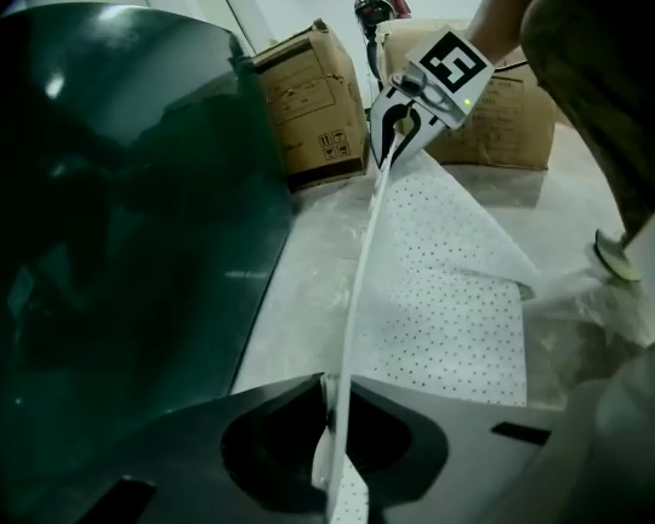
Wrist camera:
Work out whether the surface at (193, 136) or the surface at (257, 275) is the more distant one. The surface at (257, 275).
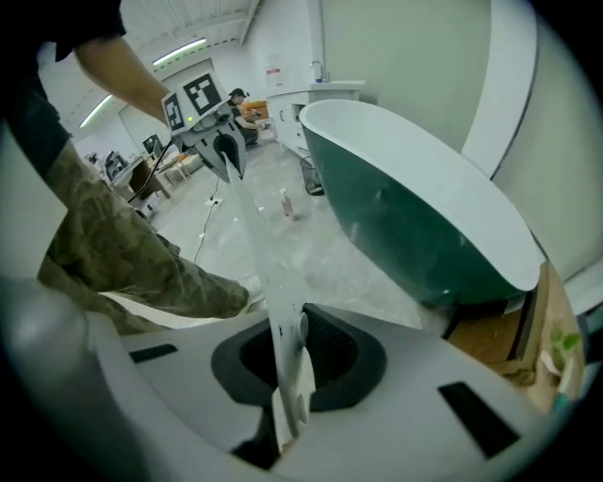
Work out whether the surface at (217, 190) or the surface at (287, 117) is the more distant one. The surface at (217, 190).
